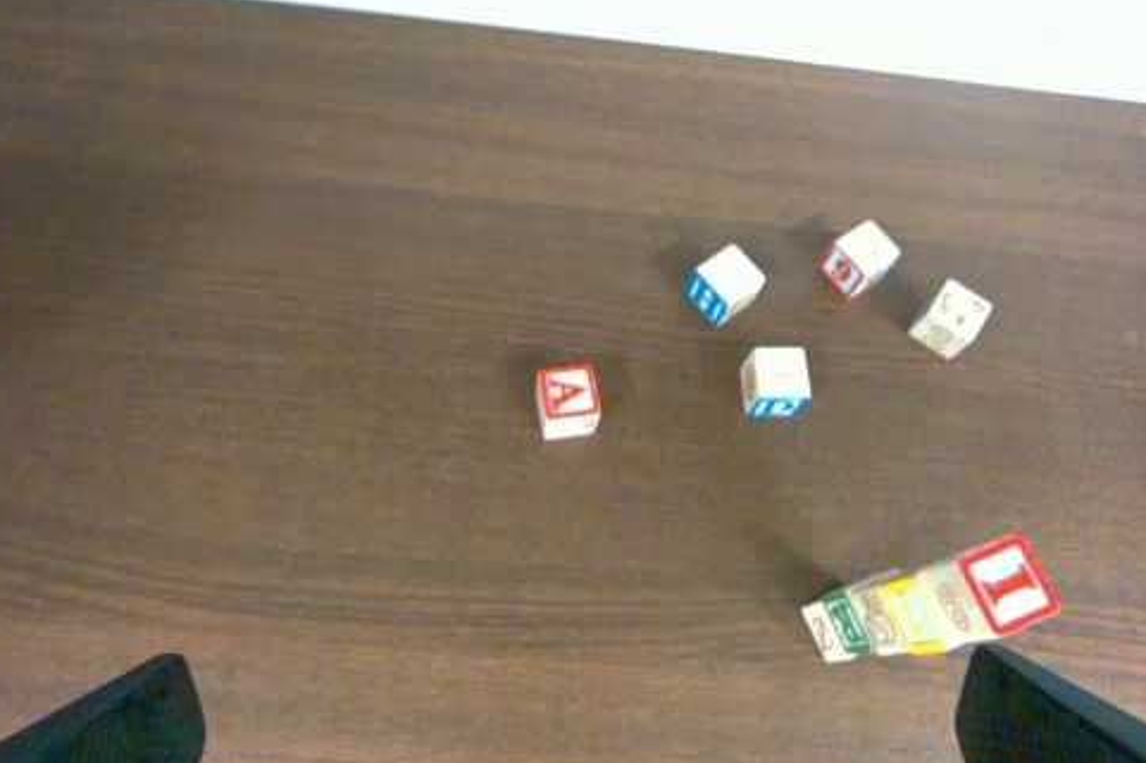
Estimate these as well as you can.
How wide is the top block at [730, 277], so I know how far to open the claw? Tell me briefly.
To grasp the top block at [730, 277], the gripper must open about 1.6 in.

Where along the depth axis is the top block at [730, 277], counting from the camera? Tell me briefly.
The top block at [730, 277] sits 17.9 in from the camera.

